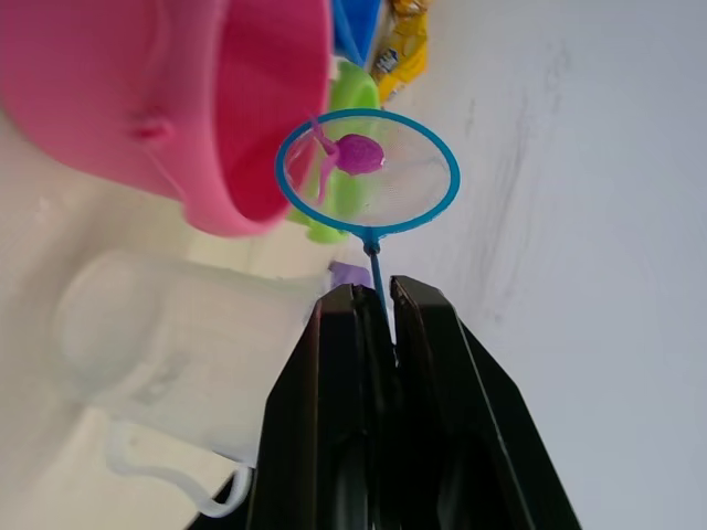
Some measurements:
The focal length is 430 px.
Range to the spot seen at (x=356, y=152)? (in inches) No need to be exact. Tell me briefly. 7 inches, roughly.
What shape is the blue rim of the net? The blue rim looks like an oval.
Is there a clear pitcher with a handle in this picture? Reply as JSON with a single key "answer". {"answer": "yes"}
What's the straight distance from the spot seen at (x=356, y=152) over to the spot at pixel (x=270, y=398)? (in inches) No need to be exact. Tell me briefly. Estimated: 5 inches.
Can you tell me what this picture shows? A black gripper holds a small blue net with a magenta toy in it, near a pink bucket, a clear pitcher and some other colorful items on a pale surface.
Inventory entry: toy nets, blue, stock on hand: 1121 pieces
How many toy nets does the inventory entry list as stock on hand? 1121 pieces
